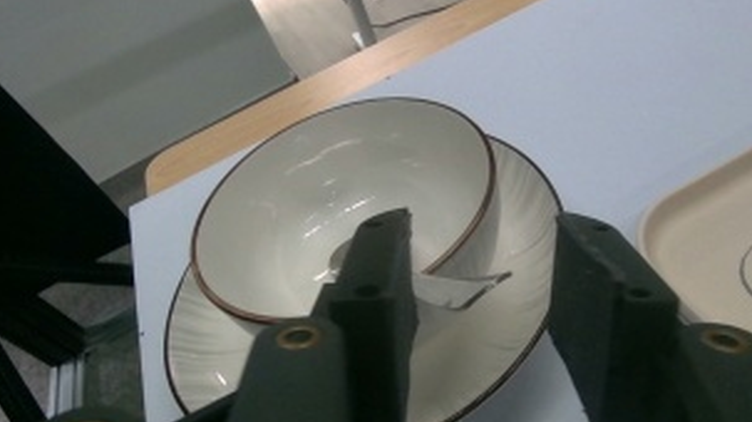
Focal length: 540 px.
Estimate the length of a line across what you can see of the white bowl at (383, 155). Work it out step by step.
Real span ≈ 11.4 cm
Edge pixels: (191, 240), (493, 170)
Span in the image = √((493 - 191)² + (240 - 170)²) = 310 px
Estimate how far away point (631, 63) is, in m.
0.323
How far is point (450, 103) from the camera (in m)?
0.341
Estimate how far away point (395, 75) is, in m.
0.379
